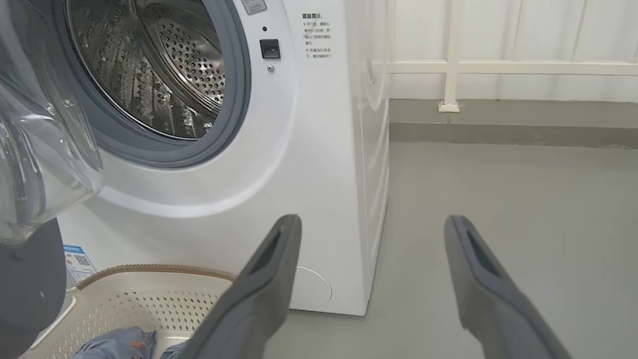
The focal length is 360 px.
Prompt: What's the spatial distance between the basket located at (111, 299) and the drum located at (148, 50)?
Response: ~49.4 centimetres

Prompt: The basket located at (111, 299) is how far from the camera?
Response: Somewhere near 60.9 centimetres.

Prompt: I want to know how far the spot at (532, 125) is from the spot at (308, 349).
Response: Best guess: 91.1 centimetres.

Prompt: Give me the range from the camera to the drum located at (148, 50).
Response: Its depth is about 79.0 centimetres.

